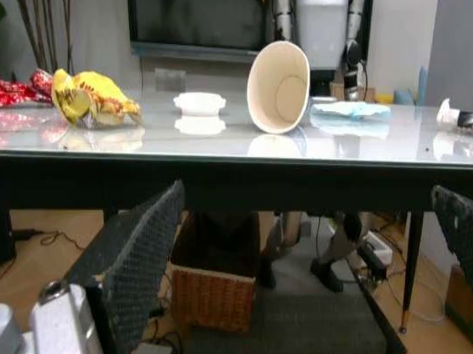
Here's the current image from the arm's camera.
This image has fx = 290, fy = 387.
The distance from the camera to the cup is 38.9 centimeters.
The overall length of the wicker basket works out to 28.7 centimeters.
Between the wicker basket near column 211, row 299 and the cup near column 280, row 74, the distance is 81.5 centimeters.
